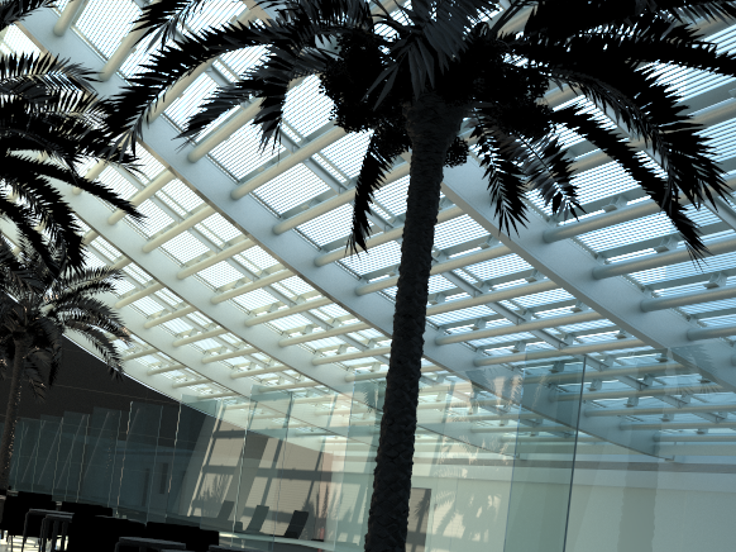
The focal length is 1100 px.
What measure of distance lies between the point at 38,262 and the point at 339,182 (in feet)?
32.2

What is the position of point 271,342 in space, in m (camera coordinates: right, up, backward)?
(-2.30, -1.60, -26.43)

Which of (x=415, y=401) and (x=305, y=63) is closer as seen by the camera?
(x=415, y=401)

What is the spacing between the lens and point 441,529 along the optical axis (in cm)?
928

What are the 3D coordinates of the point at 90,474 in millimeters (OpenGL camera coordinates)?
(-5125, -3641, -20184)

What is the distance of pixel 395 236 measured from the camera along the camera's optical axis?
17.7 m

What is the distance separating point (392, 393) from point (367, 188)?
8.68 ft

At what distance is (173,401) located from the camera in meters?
38.1

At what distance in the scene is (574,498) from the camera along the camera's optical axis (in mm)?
7718

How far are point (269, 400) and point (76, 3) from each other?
8018 millimetres

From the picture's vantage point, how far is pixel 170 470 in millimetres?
17023

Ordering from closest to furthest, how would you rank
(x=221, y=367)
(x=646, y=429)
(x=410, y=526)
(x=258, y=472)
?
(x=646, y=429) → (x=410, y=526) → (x=258, y=472) → (x=221, y=367)

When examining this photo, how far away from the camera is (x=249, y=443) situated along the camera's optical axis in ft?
41.7

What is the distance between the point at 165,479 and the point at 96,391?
20.7 m

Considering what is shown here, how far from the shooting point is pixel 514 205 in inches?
409

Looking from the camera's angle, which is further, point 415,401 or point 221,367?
point 221,367

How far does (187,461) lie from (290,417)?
2957mm

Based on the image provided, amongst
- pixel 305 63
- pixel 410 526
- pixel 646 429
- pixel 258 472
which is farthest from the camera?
pixel 258 472

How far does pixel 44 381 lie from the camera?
1430 inches

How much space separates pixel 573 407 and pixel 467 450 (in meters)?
1.55

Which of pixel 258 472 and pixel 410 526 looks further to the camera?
pixel 258 472

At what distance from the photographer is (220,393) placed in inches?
1407

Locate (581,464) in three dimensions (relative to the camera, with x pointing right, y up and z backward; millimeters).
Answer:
(1525, -1335, -7747)
